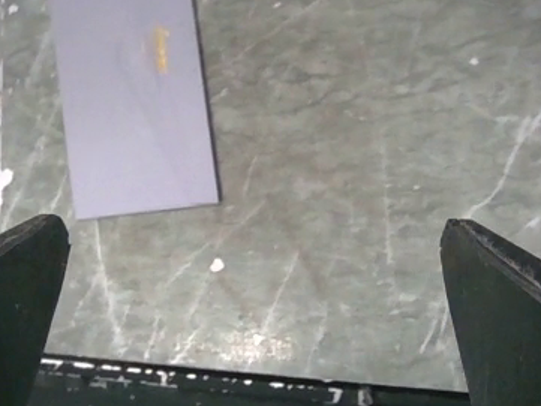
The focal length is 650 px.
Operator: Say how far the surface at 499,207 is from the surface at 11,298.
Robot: The distance is about 34.8 centimetres.
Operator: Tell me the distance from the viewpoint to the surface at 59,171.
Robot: Approximately 47.8 centimetres.
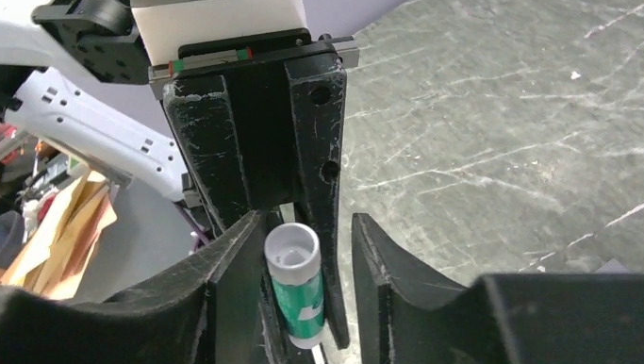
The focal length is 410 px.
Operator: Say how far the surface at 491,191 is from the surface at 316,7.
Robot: The distance is about 44.5 centimetres.
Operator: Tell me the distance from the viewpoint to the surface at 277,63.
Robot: Approximately 14.6 centimetres.
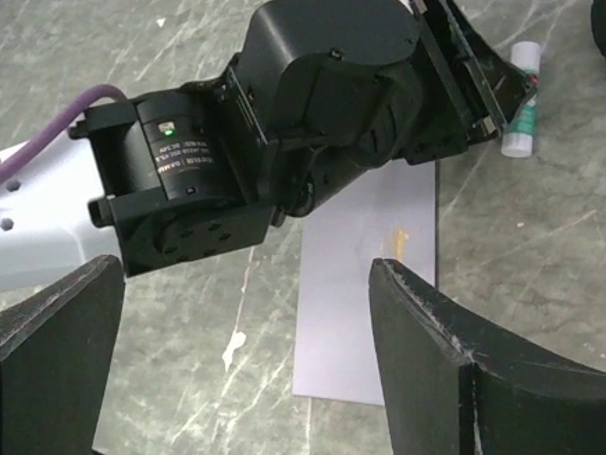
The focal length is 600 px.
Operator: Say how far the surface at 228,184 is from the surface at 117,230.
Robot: The distance is about 5.4 centimetres.
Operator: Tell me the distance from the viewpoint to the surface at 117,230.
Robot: Approximately 25.7 centimetres.
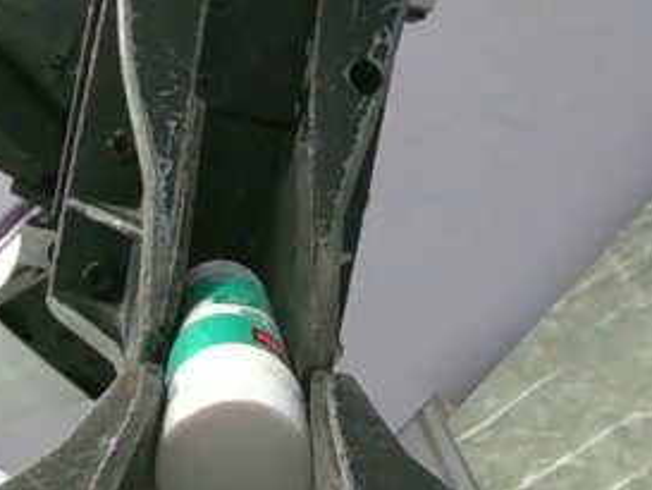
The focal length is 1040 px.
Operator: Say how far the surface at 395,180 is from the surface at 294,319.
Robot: The distance is about 59.6 centimetres.
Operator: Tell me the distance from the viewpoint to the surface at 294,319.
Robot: Approximately 18.2 centimetres.
